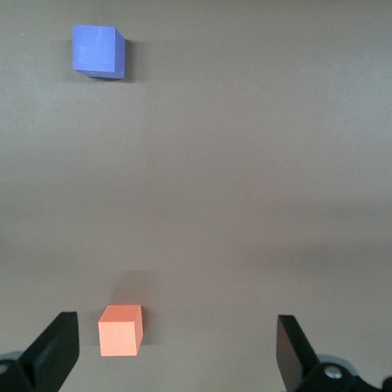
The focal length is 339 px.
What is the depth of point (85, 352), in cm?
62.2
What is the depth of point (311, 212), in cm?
57.5
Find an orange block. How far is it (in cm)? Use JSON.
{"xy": [120, 329], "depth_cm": 55.3}
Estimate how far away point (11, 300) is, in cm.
60.2
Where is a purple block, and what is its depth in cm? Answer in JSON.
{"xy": [99, 52], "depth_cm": 47.2}
